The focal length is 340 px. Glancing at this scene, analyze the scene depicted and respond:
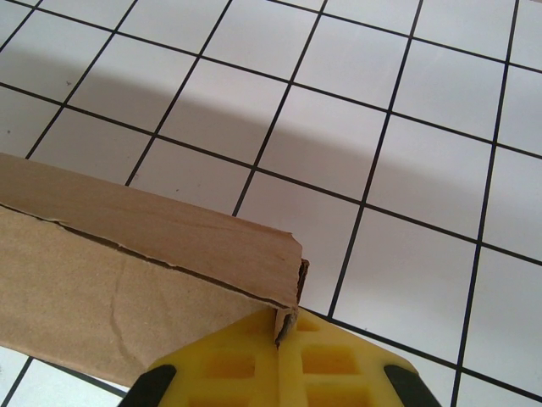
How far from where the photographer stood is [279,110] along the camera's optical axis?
12.57 inches

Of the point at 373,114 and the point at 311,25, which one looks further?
the point at 311,25

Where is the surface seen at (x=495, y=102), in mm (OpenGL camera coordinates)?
(219, 102, -322)

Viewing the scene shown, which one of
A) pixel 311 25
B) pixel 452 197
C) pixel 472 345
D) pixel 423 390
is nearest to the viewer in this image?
pixel 423 390

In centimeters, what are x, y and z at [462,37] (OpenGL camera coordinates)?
(20.3, 17.8, -34.9)

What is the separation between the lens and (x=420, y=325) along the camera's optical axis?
0.253 metres

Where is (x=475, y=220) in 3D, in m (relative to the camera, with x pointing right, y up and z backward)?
(0.174, -0.011, -0.281)

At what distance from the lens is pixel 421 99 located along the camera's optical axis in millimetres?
323

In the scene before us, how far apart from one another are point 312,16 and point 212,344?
37.8 centimetres

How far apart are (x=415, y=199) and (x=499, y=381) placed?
147mm

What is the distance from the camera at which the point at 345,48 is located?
0.345m

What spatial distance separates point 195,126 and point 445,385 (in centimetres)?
29.3

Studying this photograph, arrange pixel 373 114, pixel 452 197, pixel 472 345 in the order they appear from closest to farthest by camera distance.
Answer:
pixel 472 345 → pixel 452 197 → pixel 373 114

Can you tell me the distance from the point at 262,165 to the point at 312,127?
6.1cm

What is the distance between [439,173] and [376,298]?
0.127m

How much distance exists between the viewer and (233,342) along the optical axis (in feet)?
0.237

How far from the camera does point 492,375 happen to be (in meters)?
0.241

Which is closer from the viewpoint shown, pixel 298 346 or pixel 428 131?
pixel 298 346

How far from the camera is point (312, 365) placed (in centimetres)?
7.1

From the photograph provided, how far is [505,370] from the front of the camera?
0.242 meters

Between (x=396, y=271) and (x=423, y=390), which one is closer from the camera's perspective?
(x=423, y=390)

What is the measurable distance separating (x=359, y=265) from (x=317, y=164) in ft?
0.314

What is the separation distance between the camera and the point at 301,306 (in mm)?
258
